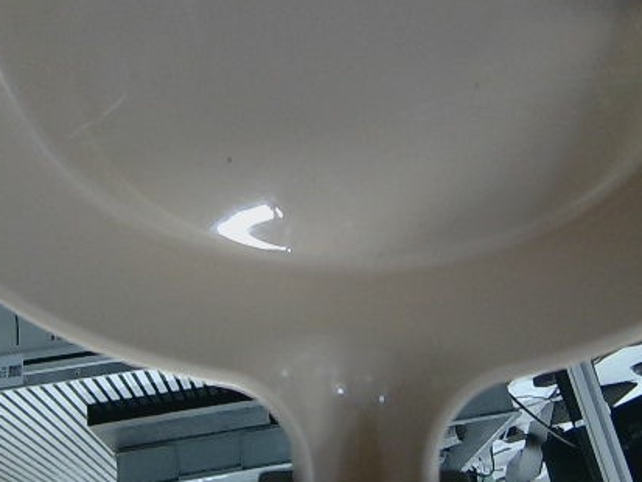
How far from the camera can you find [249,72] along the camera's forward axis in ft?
0.655

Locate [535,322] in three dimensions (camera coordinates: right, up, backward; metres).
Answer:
(0.049, -0.019, -0.164)

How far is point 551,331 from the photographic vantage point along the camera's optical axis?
0.159 m

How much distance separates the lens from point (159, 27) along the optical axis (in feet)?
0.643

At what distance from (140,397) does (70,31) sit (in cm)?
107.1

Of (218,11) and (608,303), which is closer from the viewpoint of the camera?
(608,303)

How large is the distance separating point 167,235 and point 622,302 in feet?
0.384

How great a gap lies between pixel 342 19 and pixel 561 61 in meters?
0.060

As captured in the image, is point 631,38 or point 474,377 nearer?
point 474,377

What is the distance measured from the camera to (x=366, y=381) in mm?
159

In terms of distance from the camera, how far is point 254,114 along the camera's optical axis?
7.95 inches

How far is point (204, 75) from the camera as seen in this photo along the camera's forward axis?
19.9 centimetres

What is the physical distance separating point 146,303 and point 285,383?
0.039 meters

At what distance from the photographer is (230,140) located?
0.203m

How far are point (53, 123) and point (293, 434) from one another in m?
0.108

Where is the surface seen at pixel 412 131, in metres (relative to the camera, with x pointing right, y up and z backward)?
(0.025, 0.030, -0.202)

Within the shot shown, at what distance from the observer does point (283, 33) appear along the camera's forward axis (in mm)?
197

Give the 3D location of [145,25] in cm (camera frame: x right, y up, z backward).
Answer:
(-4.7, 5.8, -19.6)

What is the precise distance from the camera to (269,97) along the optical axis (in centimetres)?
20.1

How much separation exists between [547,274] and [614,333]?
0.032m
